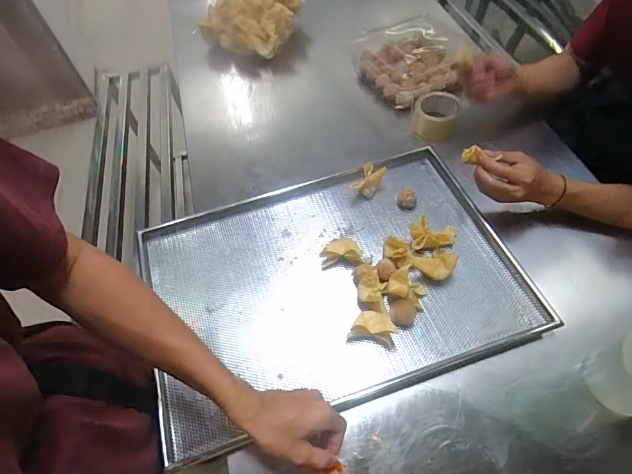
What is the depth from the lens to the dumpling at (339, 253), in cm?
64.2
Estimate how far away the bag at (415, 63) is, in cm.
86.6
